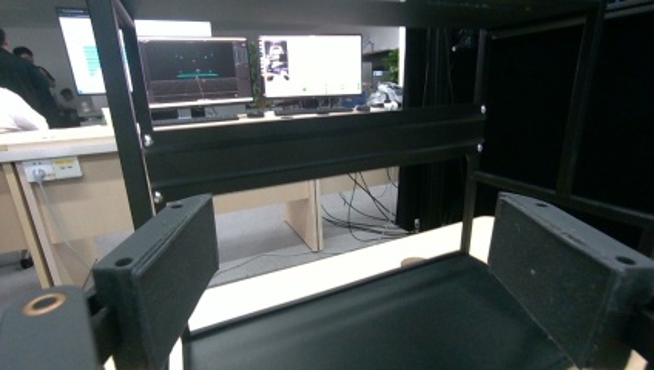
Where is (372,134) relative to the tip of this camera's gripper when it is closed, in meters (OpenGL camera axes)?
(0.033, 0.055, -0.196)

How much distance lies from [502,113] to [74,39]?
3.584m

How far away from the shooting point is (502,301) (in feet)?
1.242

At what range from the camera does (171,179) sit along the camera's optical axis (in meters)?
0.257

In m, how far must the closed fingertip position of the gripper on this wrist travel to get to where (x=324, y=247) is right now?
1.752

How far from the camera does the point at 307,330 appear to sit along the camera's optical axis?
13.68 inches

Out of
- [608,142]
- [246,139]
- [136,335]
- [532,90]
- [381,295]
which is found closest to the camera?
[136,335]

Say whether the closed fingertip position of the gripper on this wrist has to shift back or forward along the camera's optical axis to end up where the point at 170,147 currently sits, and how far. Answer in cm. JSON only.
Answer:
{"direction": "forward", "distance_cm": 13.7}

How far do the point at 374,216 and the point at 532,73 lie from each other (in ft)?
4.256

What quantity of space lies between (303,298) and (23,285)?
1905mm

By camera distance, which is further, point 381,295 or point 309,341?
point 381,295

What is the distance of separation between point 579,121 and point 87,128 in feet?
6.157

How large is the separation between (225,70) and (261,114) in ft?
1.225

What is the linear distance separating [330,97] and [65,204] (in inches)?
56.54

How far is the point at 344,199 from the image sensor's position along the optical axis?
2.347 m

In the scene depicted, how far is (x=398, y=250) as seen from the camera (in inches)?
19.78

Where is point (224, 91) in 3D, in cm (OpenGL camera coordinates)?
(-58.8, 54.4, -192.6)

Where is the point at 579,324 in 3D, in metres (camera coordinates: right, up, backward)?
(0.052, -0.029, -0.069)

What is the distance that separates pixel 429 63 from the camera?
1253mm

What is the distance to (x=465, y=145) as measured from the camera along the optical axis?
1.187 ft

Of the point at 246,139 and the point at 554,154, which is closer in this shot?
the point at 246,139

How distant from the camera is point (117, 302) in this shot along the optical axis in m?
0.061

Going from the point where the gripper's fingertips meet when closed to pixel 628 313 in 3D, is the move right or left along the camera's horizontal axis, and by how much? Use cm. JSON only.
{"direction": "right", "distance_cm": 4.7}

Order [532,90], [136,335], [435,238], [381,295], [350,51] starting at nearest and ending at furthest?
[136,335] → [381,295] → [435,238] → [532,90] → [350,51]

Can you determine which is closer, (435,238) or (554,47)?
(435,238)

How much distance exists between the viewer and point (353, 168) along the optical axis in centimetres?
31.6

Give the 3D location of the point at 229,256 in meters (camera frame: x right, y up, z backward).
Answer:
(-0.548, -0.396, -1.882)
